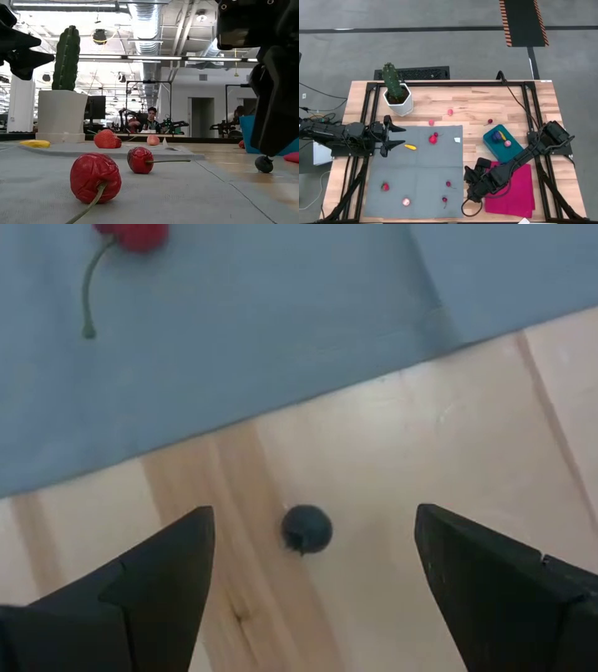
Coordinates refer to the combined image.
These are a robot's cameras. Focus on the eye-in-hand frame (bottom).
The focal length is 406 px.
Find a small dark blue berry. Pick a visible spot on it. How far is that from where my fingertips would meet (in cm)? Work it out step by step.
Where the fingertips would meet: at (316, 519), depth ≈ 10.9 cm
Small dark blue berry: at (308, 529), depth ≈ 11.9 cm
Forward = object depth − fingertip depth = 11.9 − 10.9 = 1.0 cm
Right of the fingertips ≈ -0.2 cm
Down from the fingertips ≈ 0.5 cm
Distance = √(forward² + right² + down²) = √(1.0² + (-0.2)² + 0.5²) = 1.1 cm
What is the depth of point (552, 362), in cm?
13.5
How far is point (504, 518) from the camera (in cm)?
13.2
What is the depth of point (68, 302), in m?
0.130
